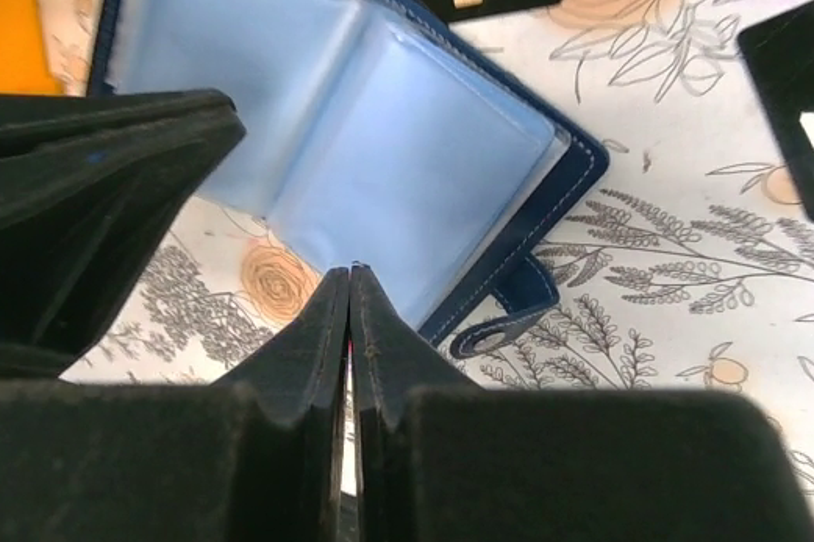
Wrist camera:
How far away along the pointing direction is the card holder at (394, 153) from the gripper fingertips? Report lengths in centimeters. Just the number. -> 5.6
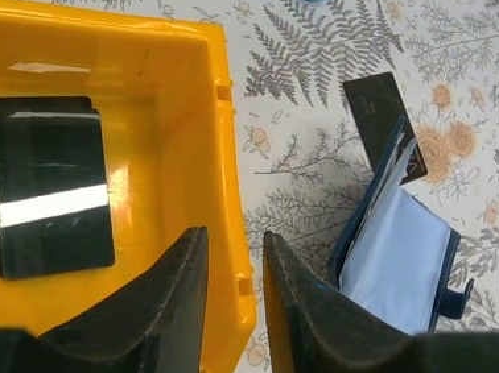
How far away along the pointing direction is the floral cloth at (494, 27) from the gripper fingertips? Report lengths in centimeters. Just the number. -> 33.4
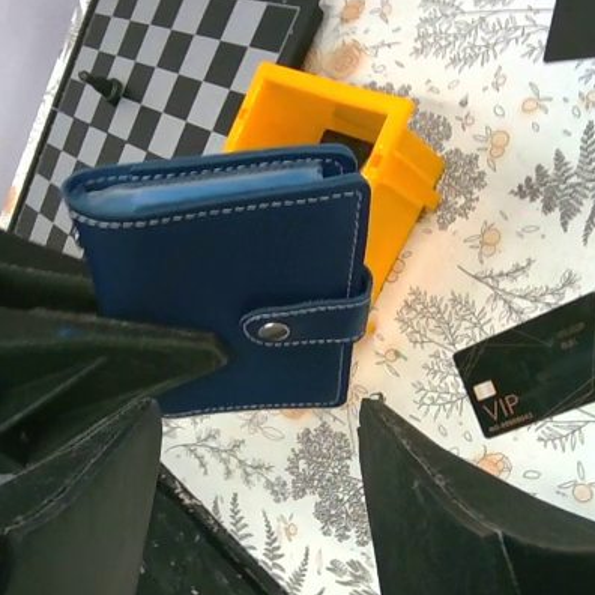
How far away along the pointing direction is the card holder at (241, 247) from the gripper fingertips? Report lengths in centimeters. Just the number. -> 3.6
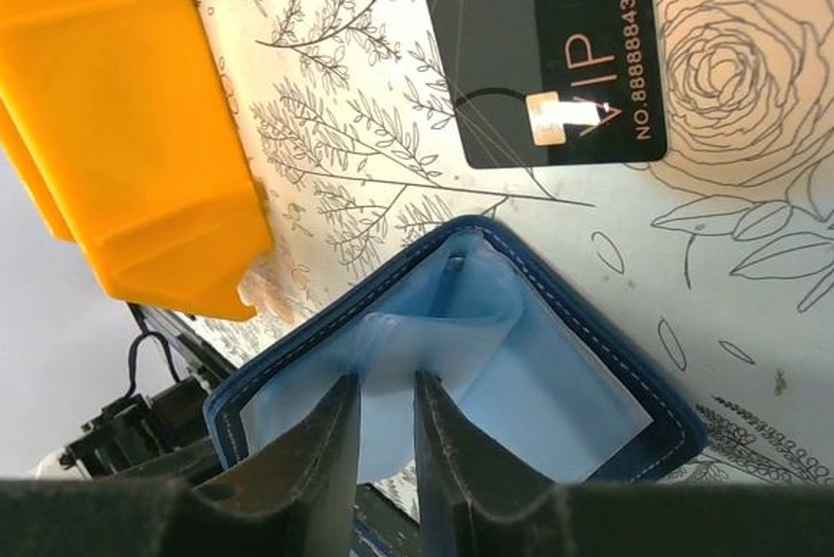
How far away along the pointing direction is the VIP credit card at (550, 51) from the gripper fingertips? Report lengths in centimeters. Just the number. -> 3.1
